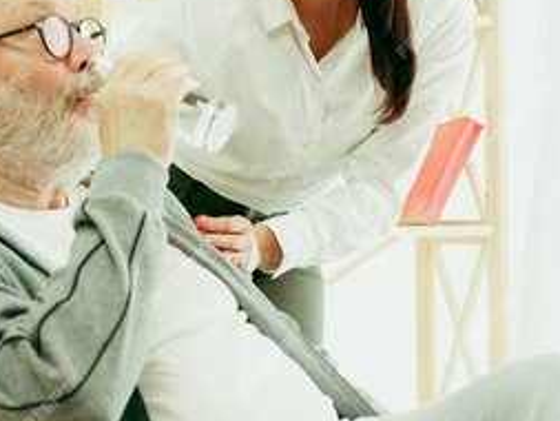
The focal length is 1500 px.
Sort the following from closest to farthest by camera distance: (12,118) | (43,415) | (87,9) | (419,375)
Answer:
(43,415) → (12,118) → (87,9) → (419,375)

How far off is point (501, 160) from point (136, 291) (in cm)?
208

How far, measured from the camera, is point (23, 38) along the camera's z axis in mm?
1746

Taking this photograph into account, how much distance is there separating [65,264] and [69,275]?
120mm

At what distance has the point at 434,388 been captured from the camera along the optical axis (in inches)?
144

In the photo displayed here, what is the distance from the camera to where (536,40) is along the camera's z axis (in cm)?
395

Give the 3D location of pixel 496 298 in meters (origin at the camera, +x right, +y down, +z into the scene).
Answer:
(0.50, 0.20, 3.45)

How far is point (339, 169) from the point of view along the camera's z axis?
2.47 meters

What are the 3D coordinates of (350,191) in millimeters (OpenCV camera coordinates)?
(112, -30, 2362)

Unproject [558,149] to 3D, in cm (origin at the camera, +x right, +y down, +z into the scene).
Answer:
(72, -16, 388)

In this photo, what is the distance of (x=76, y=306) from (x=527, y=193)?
8.88ft

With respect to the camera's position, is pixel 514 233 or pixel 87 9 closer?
pixel 87 9

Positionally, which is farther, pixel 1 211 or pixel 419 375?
pixel 419 375

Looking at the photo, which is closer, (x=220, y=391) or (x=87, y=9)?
(x=220, y=391)

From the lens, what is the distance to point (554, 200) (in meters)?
3.87

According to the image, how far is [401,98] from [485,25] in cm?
118

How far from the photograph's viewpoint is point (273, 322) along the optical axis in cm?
185

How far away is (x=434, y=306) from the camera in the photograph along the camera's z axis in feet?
12.2

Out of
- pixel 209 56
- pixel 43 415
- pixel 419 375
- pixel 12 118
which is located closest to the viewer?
pixel 43 415

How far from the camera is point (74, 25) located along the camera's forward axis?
70.1 inches

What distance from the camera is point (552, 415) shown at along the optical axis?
1558 mm

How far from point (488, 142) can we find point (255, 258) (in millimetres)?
1501

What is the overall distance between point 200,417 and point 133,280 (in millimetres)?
212
